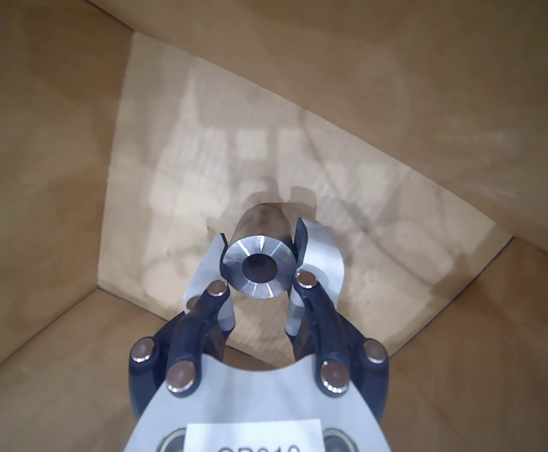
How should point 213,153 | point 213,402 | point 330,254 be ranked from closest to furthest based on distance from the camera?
1. point 213,402
2. point 330,254
3. point 213,153

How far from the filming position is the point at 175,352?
0.222 ft

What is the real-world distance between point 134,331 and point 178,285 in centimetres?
7.3

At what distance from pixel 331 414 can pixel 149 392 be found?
58 millimetres

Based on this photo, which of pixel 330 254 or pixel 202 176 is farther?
pixel 202 176

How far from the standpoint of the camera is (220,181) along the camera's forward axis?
0.624ft

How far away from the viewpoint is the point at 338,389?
2.39 inches

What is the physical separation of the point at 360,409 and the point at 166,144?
0.216 meters

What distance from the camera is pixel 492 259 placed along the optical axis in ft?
0.564

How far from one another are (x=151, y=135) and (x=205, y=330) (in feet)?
0.599

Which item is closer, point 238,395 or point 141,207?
point 238,395

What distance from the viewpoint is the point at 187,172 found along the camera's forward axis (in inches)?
7.55

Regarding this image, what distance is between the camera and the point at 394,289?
0.196 meters

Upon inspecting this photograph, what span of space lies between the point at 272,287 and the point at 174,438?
6.7cm

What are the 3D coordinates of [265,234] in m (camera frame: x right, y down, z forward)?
(-0.001, 0.004, 0.107)

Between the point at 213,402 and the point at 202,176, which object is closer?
the point at 213,402

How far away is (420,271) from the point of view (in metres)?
0.187

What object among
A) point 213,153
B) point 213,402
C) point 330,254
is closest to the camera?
point 213,402

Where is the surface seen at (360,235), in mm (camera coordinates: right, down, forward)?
(85, 8, 186)

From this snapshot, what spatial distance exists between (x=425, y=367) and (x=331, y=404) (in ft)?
0.615

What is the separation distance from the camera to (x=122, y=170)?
20.1 centimetres

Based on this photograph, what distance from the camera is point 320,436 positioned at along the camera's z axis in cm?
5.7

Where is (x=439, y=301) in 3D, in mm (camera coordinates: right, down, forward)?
(168, 71, 193)
